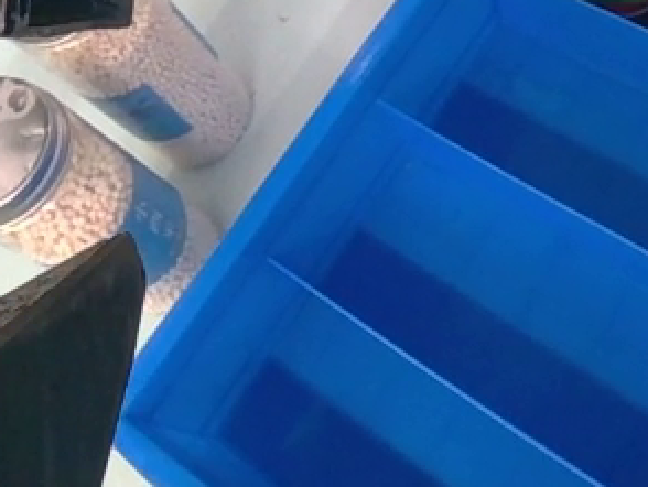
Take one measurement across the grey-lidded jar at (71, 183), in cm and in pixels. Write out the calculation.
Physical span ≈ 5.2 cm
Opposite edges: (24, 252), (102, 140)
Apparent span = √((102 - 24)² + (252 - 140)²) = 136 px
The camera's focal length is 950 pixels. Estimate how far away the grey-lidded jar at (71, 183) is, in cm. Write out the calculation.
Distance from the camera = focal length · physical span / apparent span = 950 · 5.2 / 136 = 36.3 cm
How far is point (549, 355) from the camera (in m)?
0.41
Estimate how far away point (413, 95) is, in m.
0.44
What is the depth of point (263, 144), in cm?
49.3
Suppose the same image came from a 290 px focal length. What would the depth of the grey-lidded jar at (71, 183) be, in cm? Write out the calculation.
Distance from the camera = focal length · physical span / apparent span = 290 · 5.2 / 136 = 11.1 cm
